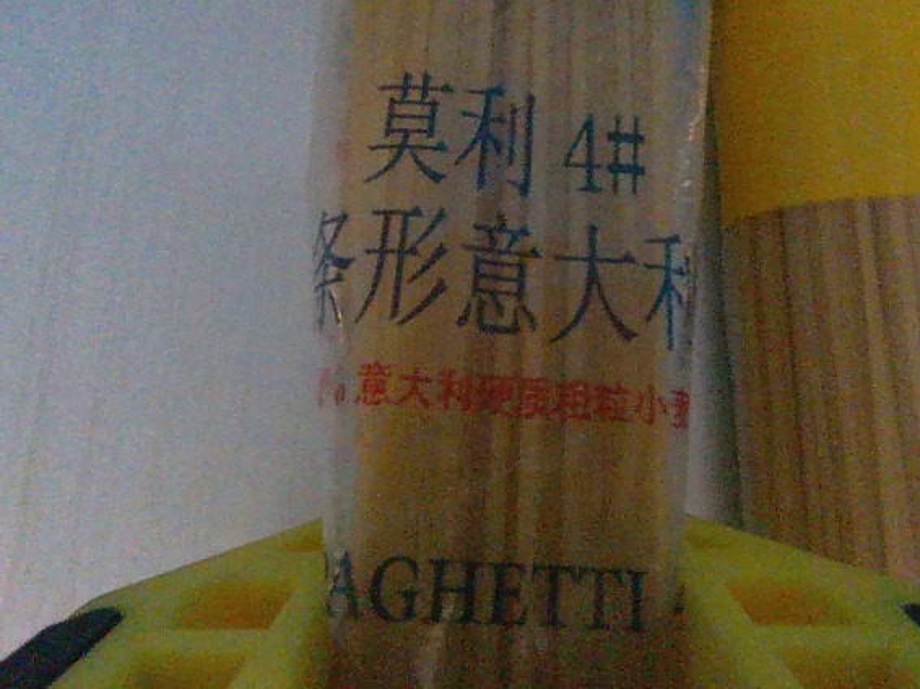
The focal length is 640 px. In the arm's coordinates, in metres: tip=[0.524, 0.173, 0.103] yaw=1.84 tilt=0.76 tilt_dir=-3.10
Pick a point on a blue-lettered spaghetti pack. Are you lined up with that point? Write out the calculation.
Blue-lettered spaghetti pack: pixel (503, 316)
Spot straight below the gripper: (506, 541)
Gap right in the picture ≈ -0.007 m
Gap up in the picture ≈ 0.026 m
Picture right, in the arm's axes = (cos(yaw), sin(yaw)) = (cos(1.84), sin(1.84)) = (-0.266, 0.964)
Picture up, in the arm's axes = (-sin(yaw), cos(yaw)) = (-0.964, -0.266)
Move = gap right · picture right + gap up · picture up = -0.007 · (-0.266, 0.964) + 0.026 · (-0.964, -0.266) = (-0.023, -0.014) m
Goal = tip + move = (0.524, 0.173) + (-0.023, -0.014) = (0.501, 0.159) m
Length of the move = √((-0.023)² + (-0.014)²) = 0.027 m
Lined up (within 0.02 m)? 0.027 ≥ 0.02, so no
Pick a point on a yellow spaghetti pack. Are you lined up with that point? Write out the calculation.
Yellow spaghetti pack: pixel (868, 234)
Spot straight below the gripper: (506, 541)
Gap right in the picture ≈ 0.064 m
Gap up in the picture ≈ 0.050 m
Picture right, in the arm's axes = (cos(yaw), sin(yaw)) = (cos(1.84), sin(1.84)) = (-0.266, 0.964)
Picture up, in the arm's axes = (-sin(yaw), cos(yaw)) = (-0.964, -0.266)
Move = gap right · picture right + gap up · picture up = 0.064 · (-0.266, 0.964) + 0.050 · (-0.964, -0.266) = (-0.065, 0.048) m
Goal = tip + move = (0.524, 0.173) + (-0.065, 0.048) = (0.459, 0.221) m
Length of the move = √((-0.065)² + 0.048²) = 0.081 m
Lined up (within 0.02 m)? 0.081 ≥ 0.02, so no
